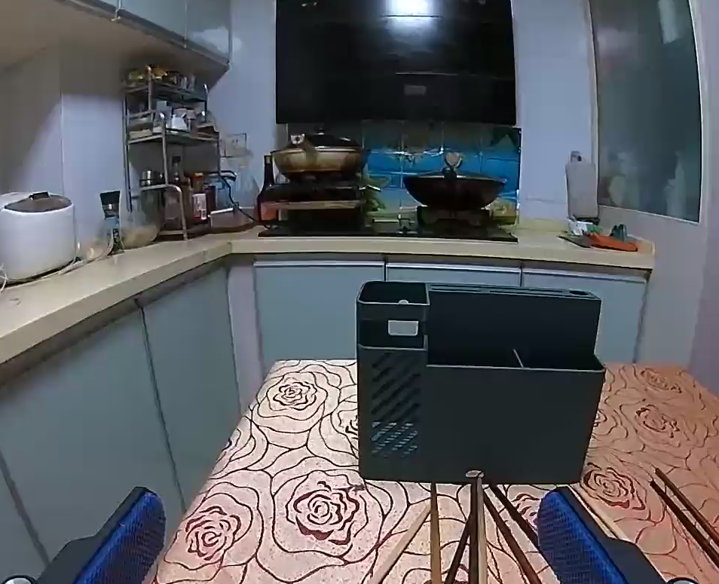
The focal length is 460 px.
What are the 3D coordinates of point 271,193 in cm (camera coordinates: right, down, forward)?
(-26.7, -31.0, 140.1)

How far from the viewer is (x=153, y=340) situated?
90.4 centimetres

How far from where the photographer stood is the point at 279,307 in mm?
1311

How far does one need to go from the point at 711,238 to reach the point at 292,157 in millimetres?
1177

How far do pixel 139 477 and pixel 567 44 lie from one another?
1.988m

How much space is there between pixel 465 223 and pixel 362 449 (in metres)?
1.203

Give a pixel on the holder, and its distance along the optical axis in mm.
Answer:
(477, 386), 359 mm

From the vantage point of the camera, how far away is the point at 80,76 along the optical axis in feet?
3.548

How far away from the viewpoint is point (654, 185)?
1129mm

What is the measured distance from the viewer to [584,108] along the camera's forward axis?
5.135ft

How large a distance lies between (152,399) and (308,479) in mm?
635

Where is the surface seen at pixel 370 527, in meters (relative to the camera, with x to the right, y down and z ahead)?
(0.009, 0.182, 0.330)

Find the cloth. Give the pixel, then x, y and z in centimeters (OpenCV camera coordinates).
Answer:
[273, 544], at (-6.5, 18.8, 30.8)

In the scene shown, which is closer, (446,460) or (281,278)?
(446,460)

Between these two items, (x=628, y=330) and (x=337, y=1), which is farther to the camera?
(x=337, y=1)

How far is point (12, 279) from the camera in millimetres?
861

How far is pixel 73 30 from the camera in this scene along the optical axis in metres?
0.944

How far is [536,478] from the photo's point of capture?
37.4 cm

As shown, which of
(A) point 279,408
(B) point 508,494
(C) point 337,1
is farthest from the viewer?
(C) point 337,1
